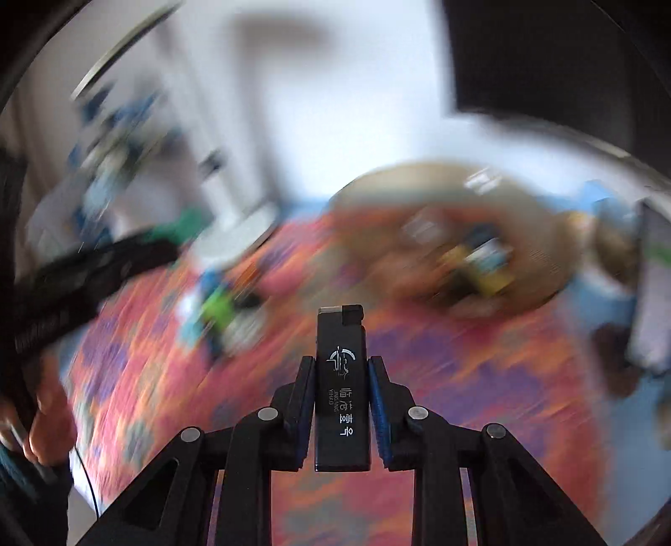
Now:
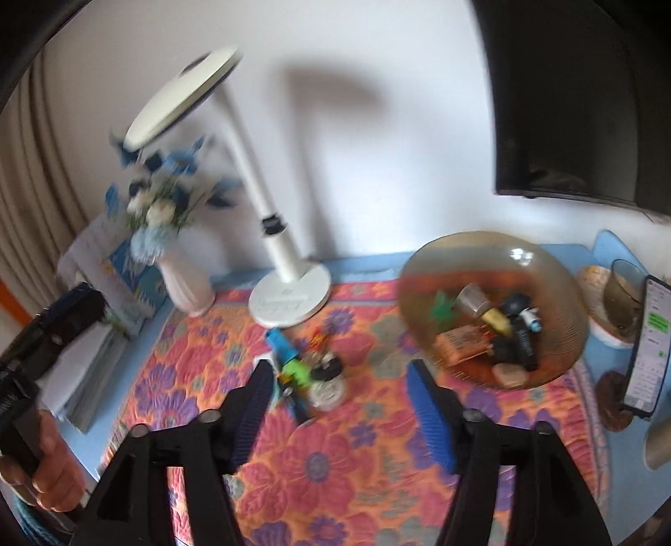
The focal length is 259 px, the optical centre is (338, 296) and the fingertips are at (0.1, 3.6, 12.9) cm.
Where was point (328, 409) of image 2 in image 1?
[246, 348]
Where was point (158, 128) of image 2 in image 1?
[92, 75]
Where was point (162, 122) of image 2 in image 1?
[97, 69]
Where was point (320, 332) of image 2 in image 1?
[254, 266]
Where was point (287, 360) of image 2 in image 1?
[213, 297]
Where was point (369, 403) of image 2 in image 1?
[292, 342]
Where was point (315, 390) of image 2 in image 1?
[236, 330]
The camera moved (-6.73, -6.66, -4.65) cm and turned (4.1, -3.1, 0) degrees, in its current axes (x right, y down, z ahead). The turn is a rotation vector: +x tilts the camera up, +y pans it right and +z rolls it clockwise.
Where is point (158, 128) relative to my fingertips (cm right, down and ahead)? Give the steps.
In image 1: (92, 75)
Lens distortion: too large to triangulate
Depth by eye ~ 15.1 cm
Right of the camera ~ -16.0 cm
Down from the camera ~ -15.0 cm
Offset = (right, down, depth) - fingertips = (-16.0, -15.0, 15.1) - (0.1, 3.6, 12.9) = (-16.1, -18.6, 2.2) cm
Between the fingers? no
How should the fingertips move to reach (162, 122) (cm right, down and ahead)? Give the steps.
In image 1: (97, 69)
Lens distortion: too large to triangulate
Depth by eye ~ 14.7 cm
Right of the camera ~ -15.4 cm
Down from the camera ~ -15.3 cm
Offset = (right, down, depth) - fingertips = (-15.4, -15.3, 14.7) - (0.1, 3.6, 12.9) = (-15.5, -18.9, 1.8) cm
Between the fingers? no
